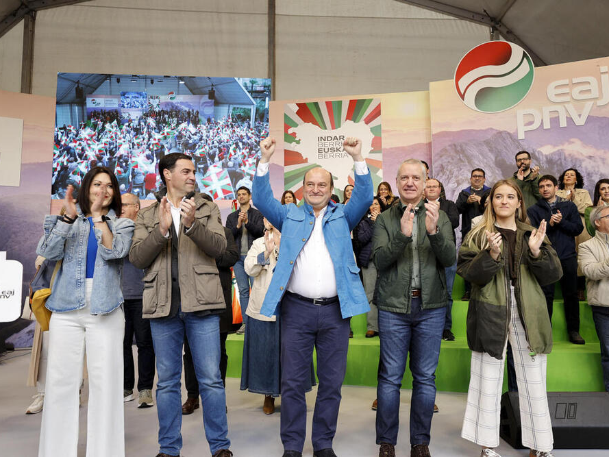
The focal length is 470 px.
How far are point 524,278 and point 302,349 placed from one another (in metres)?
1.41

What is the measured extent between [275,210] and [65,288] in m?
1.24

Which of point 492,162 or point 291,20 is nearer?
point 492,162

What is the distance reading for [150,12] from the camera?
9.28m

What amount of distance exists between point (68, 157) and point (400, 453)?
7.66 metres

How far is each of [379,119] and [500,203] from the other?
522 centimetres

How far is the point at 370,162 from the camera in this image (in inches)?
308

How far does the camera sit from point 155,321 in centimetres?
272

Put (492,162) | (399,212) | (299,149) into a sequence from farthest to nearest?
(299,149), (492,162), (399,212)

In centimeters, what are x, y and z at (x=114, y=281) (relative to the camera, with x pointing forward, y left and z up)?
(263, 106, -30)

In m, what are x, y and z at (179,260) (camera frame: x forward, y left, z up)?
(2.72, 0.72, -0.18)

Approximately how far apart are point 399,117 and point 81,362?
6386 mm

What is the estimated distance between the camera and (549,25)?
8487 mm

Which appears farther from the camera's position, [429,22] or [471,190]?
[429,22]

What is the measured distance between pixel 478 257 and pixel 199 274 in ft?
5.36

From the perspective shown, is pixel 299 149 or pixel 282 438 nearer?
pixel 282 438

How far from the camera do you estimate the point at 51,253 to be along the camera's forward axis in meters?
2.53

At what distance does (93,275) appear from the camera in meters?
2.59

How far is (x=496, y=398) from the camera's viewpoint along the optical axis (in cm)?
281

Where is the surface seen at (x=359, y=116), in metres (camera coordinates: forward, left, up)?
(7.94, -0.93, 1.89)

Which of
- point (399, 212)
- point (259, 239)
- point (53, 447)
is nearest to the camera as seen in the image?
point (53, 447)

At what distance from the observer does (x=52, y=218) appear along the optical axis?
2.57 meters

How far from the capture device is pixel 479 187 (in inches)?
229
